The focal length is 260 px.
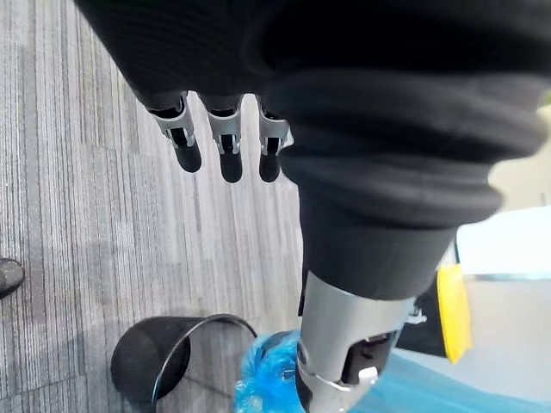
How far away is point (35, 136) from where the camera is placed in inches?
18.22

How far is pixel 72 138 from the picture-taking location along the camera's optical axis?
50.1 cm

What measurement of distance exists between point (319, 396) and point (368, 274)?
0.057m

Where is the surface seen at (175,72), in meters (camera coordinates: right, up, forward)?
(-0.031, 0.041, 0.075)

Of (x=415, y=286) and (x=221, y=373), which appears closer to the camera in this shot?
(x=415, y=286)

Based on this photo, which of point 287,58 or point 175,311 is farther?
point 175,311

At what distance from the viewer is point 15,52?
458 millimetres

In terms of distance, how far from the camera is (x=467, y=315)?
3.906ft

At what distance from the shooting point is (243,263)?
2.484 feet

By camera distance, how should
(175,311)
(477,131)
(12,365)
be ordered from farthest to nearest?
1. (175,311)
2. (12,365)
3. (477,131)

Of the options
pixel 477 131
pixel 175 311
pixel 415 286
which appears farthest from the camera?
pixel 175 311

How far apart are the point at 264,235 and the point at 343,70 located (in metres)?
0.796

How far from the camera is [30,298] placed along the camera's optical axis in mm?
427

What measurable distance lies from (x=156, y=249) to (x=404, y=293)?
23.71 inches

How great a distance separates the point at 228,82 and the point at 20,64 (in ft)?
2.102

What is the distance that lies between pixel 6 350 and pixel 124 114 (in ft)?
1.561

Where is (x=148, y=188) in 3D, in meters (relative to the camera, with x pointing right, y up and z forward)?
(-0.301, 0.058, 0.590)

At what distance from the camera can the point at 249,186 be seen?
820mm

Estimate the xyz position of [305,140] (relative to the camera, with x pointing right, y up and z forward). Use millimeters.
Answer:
(5, 17, 60)

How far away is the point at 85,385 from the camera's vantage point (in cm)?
46.1

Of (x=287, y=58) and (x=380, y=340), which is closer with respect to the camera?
(x=287, y=58)

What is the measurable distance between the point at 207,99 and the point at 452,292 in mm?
1272

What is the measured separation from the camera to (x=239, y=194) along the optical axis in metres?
0.788
